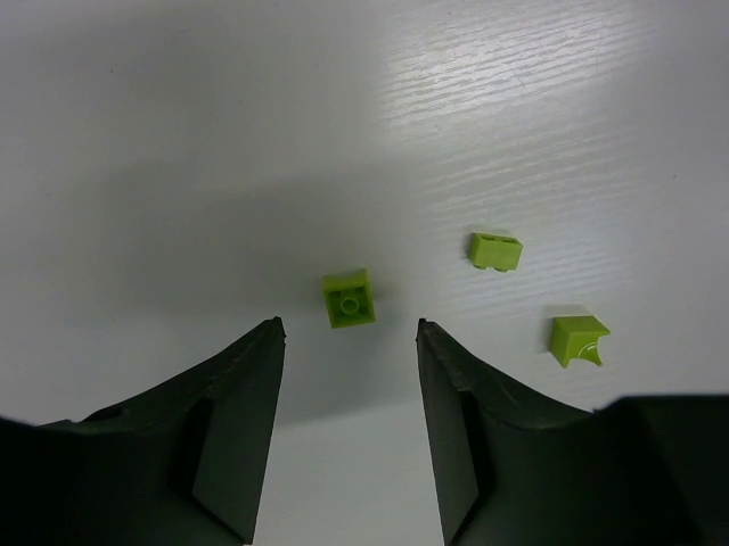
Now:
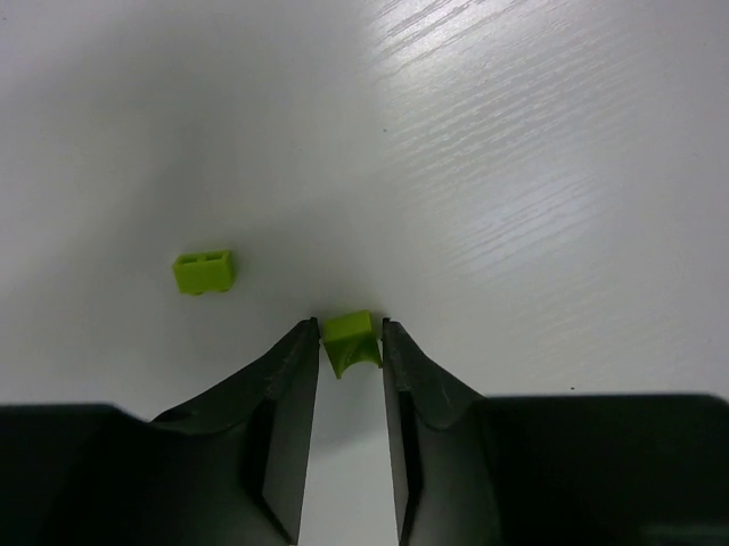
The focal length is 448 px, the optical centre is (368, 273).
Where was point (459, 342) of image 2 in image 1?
[647, 362]
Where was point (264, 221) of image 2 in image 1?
[555, 223]
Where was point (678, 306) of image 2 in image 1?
out of view
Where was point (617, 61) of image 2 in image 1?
out of view
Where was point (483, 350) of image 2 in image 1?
[661, 374]
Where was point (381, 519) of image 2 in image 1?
hidden
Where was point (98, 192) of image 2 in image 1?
[444, 165]
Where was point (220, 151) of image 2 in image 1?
[551, 159]
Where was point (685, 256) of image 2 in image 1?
out of view
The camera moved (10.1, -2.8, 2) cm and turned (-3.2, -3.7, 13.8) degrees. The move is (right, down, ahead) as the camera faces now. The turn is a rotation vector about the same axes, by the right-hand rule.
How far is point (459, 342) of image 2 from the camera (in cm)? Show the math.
Same point in image 1: (647, 362)
Lens distortion: small
Without the rotation = (647, 362) rotated by (3.2, 3.7, -13.8) degrees = (698, 265)
Disparity in x = 698 − 459 = 239 px
Pixels from centre = 698 − 368 = 330 px
Depth = (focal length × move right − pixels from centre × move ahead) / disparity = (448 × 10.1 − 330 × 2) / 239 = (4524.8 − 660) / 239 = 3864.8 / 239 = 16.2 cm
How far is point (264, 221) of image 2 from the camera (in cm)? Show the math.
Same point in image 1: (555, 223)
Lens distortion: small
Without the rotation = (555, 223) rotated by (3.2, 3.7, -13.8) degrees = (571, 147)
Disparity in x = 571 − 264 = 307 px
Pixels from centre = 571 − 368 = 203 px
Depth = (focal length × move right − pixels from centre × move ahead) / disparity = (448 × 10.1 − 203 × 2) / 307 = (4524.8 − 406) / 307 = 4118.8 / 307 = 13.4 cm
